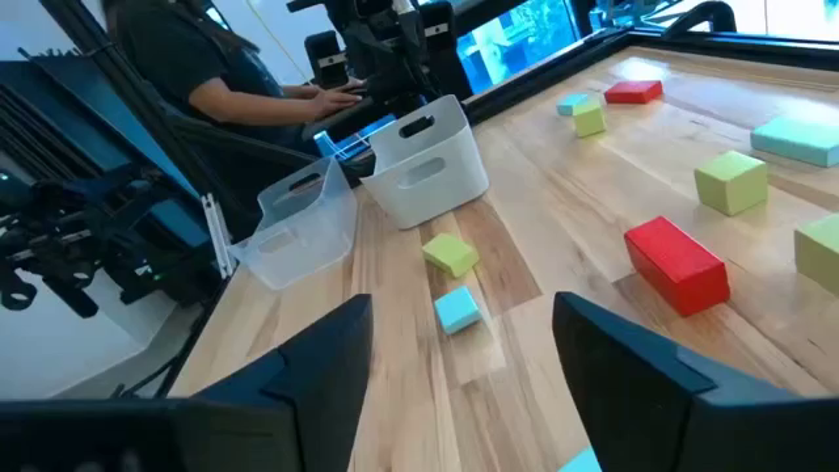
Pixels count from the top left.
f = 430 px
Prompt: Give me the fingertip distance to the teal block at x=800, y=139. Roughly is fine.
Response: About 34 cm

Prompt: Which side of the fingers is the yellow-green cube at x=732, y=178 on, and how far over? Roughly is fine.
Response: Right 20 cm

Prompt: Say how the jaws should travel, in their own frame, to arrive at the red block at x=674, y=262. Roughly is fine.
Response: Right 14 cm, then down 5 cm, then forward 14 cm

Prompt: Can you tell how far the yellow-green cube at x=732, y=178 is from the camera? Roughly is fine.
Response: About 29 cm

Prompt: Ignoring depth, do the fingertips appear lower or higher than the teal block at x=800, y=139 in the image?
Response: Lower

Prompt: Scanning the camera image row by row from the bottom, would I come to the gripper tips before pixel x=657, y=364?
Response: No

